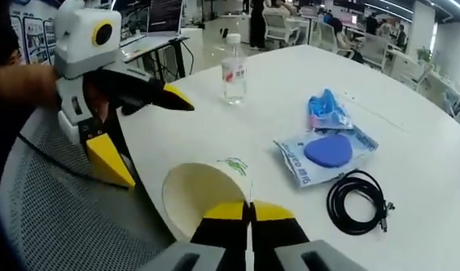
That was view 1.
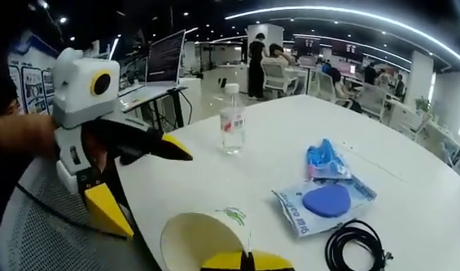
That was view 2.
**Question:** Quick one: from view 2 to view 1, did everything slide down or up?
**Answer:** Up

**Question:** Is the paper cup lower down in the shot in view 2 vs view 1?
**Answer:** Yes

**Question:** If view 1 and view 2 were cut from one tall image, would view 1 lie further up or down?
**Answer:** Down

